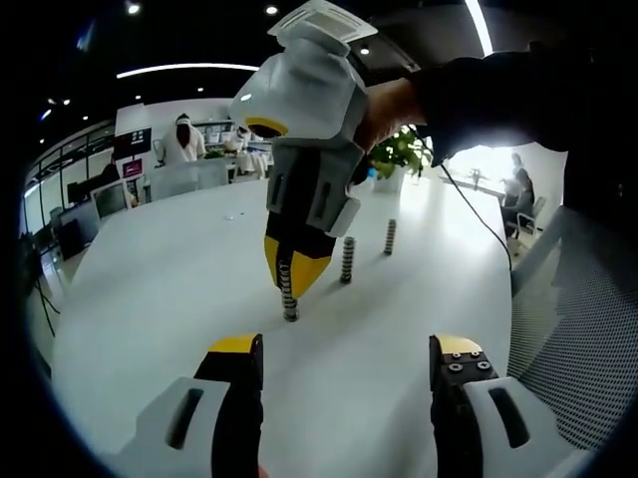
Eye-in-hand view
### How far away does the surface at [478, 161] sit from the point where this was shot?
2.455 m

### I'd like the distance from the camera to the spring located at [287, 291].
0.180 m

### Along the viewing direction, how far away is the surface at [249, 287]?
0.245 m

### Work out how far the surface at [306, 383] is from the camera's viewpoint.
0.136 m

